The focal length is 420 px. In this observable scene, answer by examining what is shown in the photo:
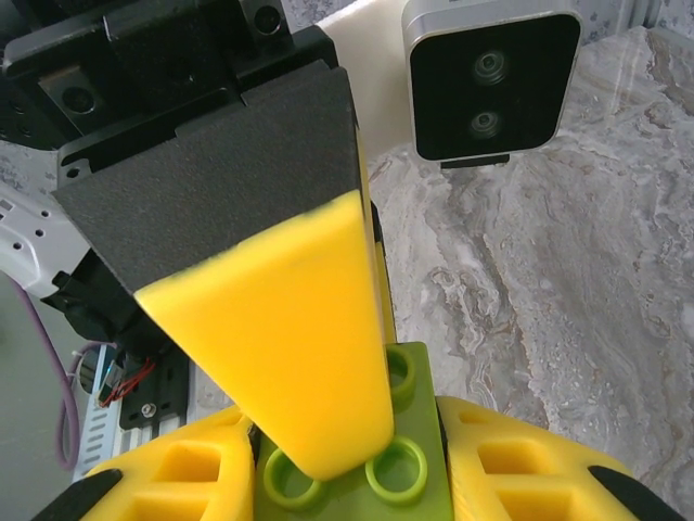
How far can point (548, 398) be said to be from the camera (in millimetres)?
341

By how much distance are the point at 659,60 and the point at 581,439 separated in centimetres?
52.9

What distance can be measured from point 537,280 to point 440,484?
1.251ft

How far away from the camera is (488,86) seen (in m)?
0.116

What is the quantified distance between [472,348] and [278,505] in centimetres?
34.0

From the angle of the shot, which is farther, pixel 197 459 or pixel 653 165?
pixel 653 165

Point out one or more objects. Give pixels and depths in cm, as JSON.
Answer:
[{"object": "lime-green lego", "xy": [418, 429], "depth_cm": 7.2}]

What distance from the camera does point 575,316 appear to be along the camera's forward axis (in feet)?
1.238

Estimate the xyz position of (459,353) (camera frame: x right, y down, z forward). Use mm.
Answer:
(101, 84, 385)

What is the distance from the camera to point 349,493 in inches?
2.64

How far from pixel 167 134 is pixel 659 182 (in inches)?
20.06

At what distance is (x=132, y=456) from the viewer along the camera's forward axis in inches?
2.67

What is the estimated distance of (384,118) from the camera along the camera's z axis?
14.0 cm

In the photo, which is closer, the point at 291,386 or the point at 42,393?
the point at 291,386

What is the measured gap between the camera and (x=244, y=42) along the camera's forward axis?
95mm

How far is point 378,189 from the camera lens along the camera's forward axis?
54.8 centimetres

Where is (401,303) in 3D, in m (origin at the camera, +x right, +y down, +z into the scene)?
(0.054, 0.043, 0.434)
